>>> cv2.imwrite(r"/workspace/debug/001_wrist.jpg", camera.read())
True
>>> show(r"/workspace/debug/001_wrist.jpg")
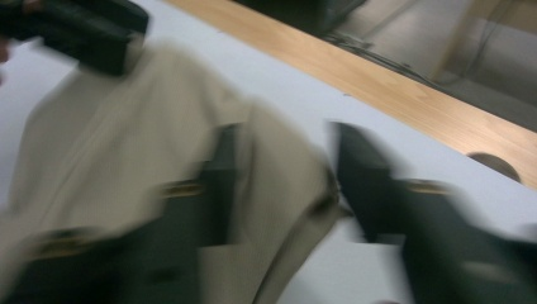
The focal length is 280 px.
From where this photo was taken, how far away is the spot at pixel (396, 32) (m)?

approximately 1.68 m

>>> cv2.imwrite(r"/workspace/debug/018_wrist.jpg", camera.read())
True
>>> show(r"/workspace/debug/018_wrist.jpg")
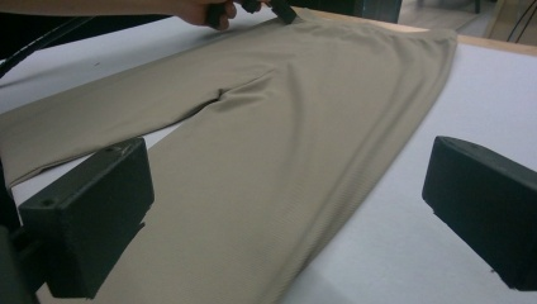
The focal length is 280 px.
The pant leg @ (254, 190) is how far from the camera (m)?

approximately 0.19 m

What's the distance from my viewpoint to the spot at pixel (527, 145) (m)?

approximately 0.21 m

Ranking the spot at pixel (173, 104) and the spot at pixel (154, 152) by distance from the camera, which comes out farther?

the spot at pixel (173, 104)

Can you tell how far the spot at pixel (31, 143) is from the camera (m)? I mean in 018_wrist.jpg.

approximately 0.26 m

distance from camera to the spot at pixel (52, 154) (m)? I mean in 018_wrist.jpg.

approximately 0.24 m

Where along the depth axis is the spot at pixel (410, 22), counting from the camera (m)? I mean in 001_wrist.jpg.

approximately 1.76 m

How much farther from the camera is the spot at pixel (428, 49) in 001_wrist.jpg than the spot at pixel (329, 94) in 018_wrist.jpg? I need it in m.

1.27 m

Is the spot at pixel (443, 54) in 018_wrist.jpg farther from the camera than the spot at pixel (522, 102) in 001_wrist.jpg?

nope

